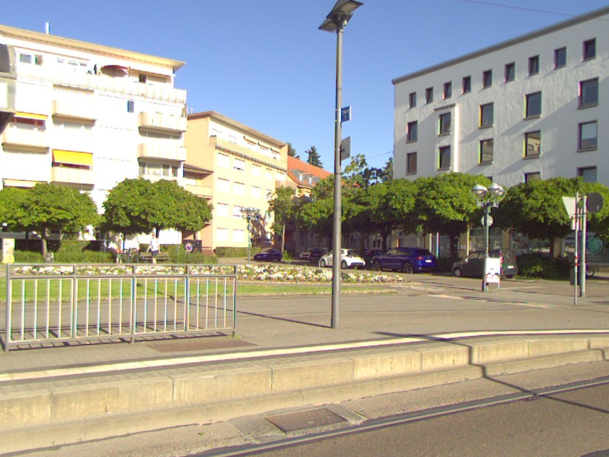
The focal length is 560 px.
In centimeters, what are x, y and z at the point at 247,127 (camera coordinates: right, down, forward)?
(-751, -1268, 7262)

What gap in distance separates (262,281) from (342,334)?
38.2ft

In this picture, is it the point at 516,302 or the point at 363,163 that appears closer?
the point at 516,302

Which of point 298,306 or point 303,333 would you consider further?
point 298,306

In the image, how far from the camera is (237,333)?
7198 millimetres

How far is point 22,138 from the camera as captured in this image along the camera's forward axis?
44.7 metres

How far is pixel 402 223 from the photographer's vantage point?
50.4 m

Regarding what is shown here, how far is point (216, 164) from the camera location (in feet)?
207

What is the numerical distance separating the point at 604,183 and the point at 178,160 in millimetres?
35723

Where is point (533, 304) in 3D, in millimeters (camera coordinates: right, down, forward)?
(5877, 1903, 14892)

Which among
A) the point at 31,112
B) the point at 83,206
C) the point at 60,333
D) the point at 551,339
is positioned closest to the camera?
the point at 60,333

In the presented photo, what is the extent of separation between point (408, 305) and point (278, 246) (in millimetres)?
54531

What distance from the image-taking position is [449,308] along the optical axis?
12.6 m

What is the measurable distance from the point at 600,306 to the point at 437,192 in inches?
864

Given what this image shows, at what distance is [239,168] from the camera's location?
68.5 m

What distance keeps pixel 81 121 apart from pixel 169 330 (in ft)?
152

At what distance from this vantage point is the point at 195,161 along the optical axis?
62.6 m

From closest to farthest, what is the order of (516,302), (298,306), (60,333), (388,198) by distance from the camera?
1. (60,333)
2. (298,306)
3. (516,302)
4. (388,198)

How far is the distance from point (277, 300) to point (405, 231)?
144 feet

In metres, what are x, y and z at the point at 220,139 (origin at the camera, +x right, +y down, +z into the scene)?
(-9.74, -9.76, 63.33)

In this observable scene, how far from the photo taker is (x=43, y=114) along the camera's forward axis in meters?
45.6

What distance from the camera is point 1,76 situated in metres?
4.61

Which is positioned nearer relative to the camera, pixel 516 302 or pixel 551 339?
pixel 551 339
